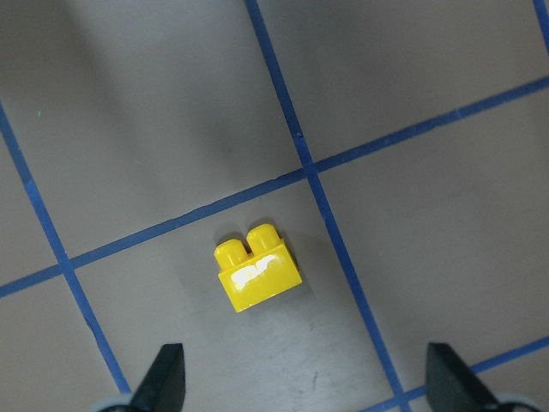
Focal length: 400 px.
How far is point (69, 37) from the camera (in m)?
0.342
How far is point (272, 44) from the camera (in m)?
0.347
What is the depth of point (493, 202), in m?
0.366
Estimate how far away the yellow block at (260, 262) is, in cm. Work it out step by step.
Actual size: about 6.2 cm
Edges: (221, 282), (287, 250)
Size in the image = sqrt((287 - 221)^2 + (282 - 250)^2) = 73 px
Depth = focal length * actual size / size in the image = 400 * 6.2 / 73 = 34.0 cm
